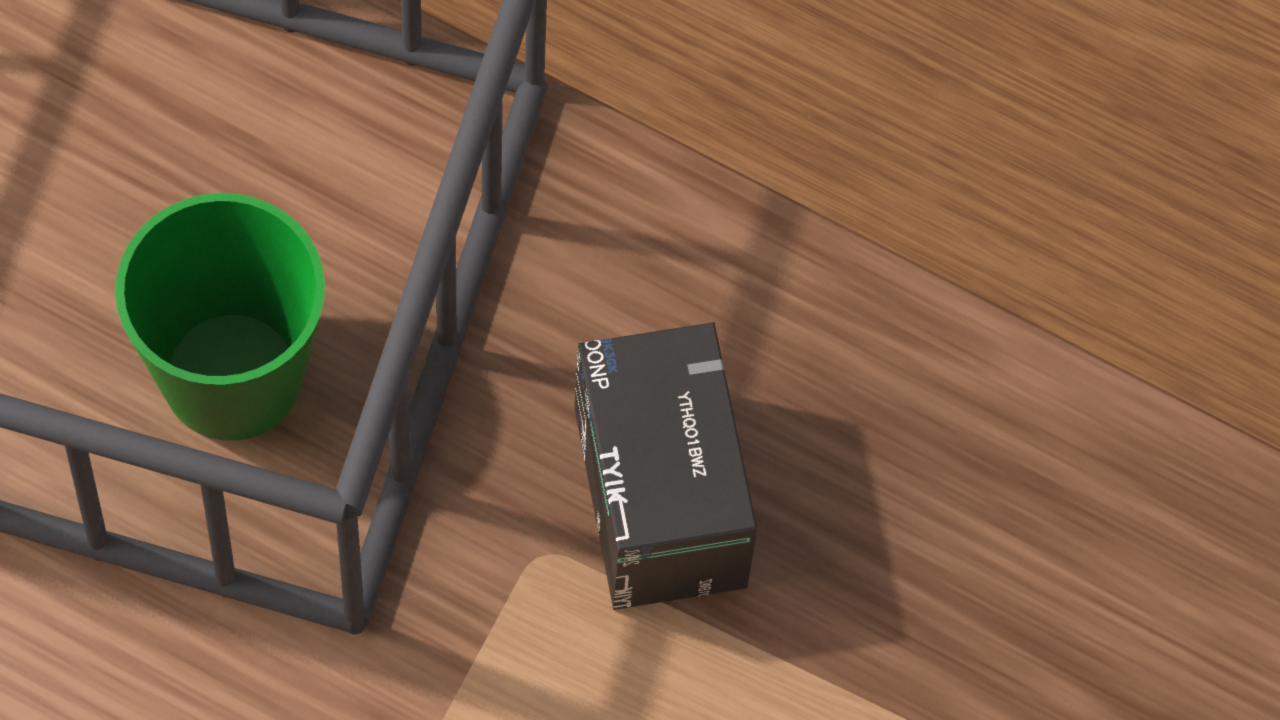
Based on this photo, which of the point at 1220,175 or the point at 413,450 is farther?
the point at 1220,175

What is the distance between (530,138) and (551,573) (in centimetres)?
16.4

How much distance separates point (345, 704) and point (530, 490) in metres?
0.101

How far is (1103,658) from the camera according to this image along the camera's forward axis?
4.928 ft

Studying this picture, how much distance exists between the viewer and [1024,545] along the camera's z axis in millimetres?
1517

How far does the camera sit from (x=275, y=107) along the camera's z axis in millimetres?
1572

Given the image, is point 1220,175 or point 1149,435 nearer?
point 1149,435

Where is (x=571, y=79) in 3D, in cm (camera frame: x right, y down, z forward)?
(-3.8, -15.5, 239.0)

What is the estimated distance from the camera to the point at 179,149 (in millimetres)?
1564

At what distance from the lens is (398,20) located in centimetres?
158.7

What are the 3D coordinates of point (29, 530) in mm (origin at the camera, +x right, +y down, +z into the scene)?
(-210, 59, 1494)

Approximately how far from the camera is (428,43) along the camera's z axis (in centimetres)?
157.1

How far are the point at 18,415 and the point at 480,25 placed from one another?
1031mm

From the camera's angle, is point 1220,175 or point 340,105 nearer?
point 340,105

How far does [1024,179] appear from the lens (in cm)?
237.6

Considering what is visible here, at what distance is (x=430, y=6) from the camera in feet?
7.887

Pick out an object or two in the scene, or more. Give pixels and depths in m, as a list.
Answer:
- cup (223, 310): 1.532 m

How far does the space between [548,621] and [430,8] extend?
3.123ft
